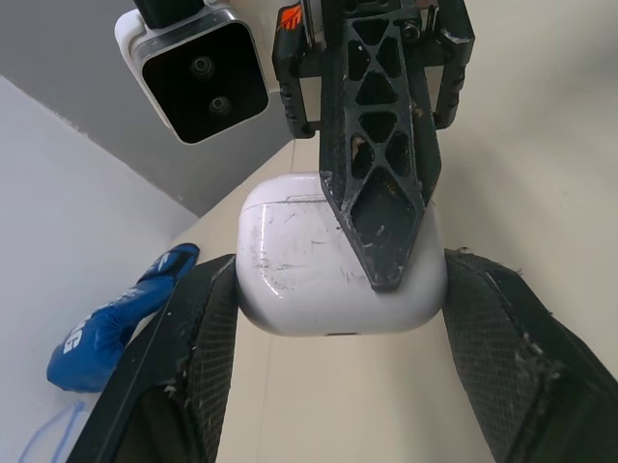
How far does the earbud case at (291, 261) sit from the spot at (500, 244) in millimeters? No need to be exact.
198
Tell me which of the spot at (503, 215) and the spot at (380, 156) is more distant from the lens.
spot at (503, 215)
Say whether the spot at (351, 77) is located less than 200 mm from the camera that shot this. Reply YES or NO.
YES.
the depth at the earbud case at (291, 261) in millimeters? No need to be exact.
88
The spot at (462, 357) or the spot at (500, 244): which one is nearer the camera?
spot at (462, 357)
